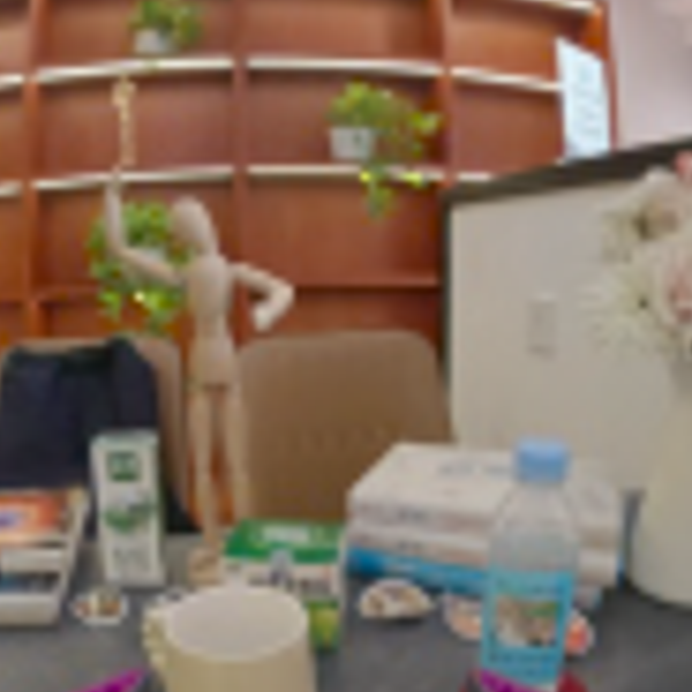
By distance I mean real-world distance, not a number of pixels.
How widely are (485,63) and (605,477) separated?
2.46 metres

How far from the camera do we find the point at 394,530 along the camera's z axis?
0.54 metres

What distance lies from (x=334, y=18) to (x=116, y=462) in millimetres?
2468

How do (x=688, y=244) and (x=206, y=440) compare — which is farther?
(x=206, y=440)

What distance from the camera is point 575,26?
2.65 m

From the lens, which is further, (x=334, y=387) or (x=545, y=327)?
(x=334, y=387)

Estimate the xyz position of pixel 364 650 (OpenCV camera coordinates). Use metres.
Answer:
(0.016, 0.219, 0.441)

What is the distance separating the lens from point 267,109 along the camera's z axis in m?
2.47

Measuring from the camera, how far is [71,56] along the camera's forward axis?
2313 mm

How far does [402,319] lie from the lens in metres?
2.68

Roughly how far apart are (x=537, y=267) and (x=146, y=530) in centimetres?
79.2

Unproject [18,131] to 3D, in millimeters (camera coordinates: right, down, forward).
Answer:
(-1300, -907, 2333)

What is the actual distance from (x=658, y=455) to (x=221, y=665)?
1.309 ft

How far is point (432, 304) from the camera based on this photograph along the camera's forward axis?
8.846 feet

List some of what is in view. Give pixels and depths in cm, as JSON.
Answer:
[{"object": "cup", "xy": [236, 688], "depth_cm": 29.4}, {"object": "tissue box", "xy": [470, 522], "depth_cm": 51.3}]

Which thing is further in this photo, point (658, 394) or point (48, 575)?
point (658, 394)

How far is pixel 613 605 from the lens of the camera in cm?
48.3

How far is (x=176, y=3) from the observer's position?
2192 millimetres
